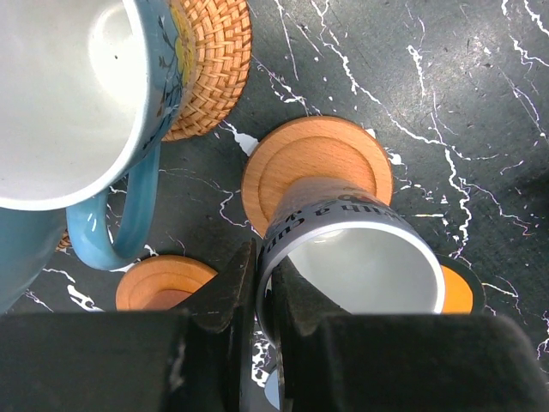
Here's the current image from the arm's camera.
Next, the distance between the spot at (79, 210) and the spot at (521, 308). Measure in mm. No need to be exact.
283
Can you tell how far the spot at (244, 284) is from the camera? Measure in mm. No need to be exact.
95
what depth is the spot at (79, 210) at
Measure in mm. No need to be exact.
113
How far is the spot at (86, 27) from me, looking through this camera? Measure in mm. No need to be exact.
155
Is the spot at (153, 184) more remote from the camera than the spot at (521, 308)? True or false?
False.
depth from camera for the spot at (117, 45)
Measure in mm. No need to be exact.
167
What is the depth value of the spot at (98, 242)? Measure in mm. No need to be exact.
117
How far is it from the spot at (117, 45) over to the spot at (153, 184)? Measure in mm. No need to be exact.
73
